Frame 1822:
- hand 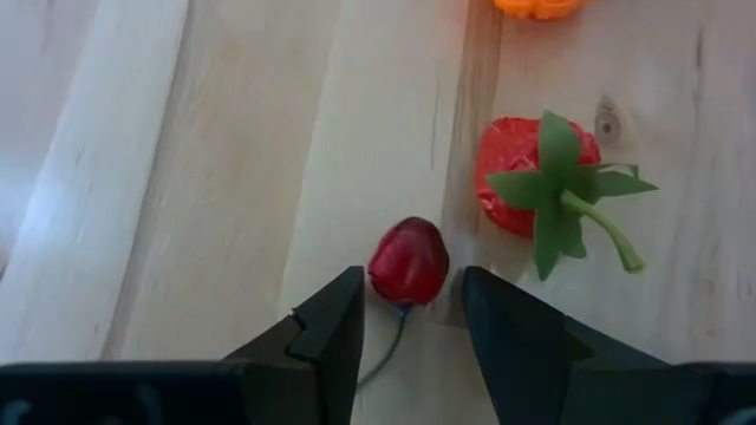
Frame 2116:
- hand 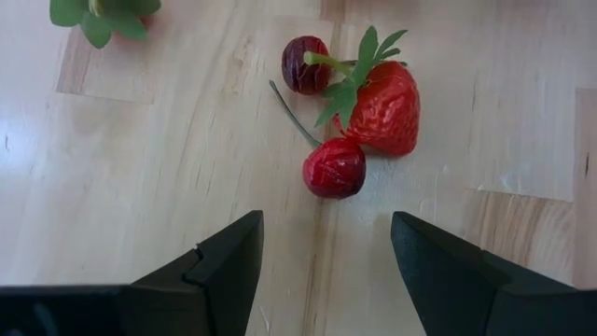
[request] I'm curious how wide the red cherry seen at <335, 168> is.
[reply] around 0.9 inches
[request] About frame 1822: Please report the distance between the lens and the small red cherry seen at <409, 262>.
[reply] around 4.0 inches
